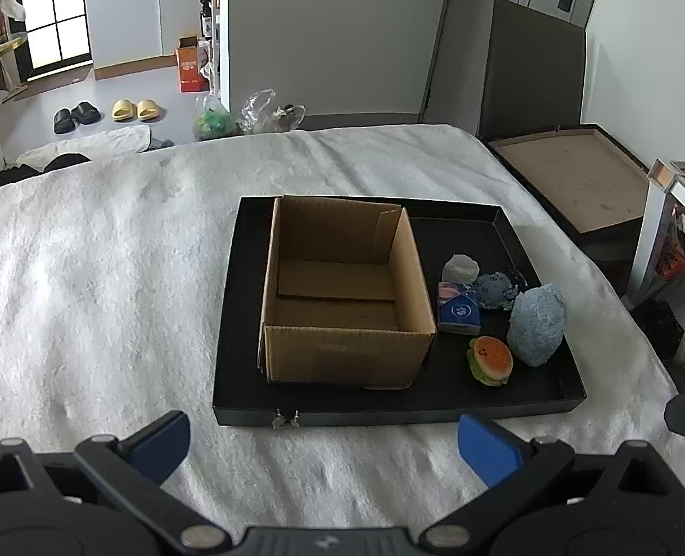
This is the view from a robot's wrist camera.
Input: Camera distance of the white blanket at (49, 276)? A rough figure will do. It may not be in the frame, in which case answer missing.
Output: 49 cm, roughly.
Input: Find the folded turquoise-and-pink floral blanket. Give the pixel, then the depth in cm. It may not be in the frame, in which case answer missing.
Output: missing
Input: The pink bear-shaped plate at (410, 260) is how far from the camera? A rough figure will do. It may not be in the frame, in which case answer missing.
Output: missing
